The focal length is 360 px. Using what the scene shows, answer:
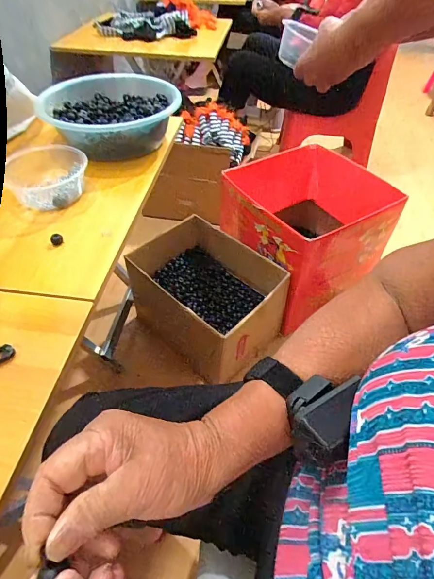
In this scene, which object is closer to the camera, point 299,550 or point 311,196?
point 299,550

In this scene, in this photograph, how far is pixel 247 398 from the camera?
0.855 ft

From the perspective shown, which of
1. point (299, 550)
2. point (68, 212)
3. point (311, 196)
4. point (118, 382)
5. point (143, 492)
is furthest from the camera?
point (311, 196)

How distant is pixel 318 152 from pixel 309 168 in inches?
1.97

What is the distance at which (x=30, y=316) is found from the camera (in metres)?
0.454

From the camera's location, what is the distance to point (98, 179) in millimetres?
671

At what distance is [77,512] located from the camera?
0.665 feet

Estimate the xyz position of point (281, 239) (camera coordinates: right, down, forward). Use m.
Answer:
(0.156, -0.121, 0.865)

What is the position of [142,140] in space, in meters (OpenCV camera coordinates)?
(-0.145, -0.290, 0.698)

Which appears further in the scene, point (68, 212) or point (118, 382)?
point (118, 382)

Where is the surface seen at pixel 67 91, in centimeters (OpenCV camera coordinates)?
(-32.1, -42.5, 77.2)

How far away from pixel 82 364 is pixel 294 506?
0.757 metres

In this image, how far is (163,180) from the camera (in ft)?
4.121

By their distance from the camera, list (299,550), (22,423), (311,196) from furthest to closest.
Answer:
(311,196) → (22,423) → (299,550)

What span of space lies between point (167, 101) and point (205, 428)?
702 millimetres

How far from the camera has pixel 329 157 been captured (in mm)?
1042

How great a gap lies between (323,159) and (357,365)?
919 mm

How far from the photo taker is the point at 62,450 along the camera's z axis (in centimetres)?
22.0

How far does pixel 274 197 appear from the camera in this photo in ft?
3.830

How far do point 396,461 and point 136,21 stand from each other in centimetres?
159.9

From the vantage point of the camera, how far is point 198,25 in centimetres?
139.0

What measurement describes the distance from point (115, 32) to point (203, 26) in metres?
0.357

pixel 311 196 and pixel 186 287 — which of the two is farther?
pixel 311 196
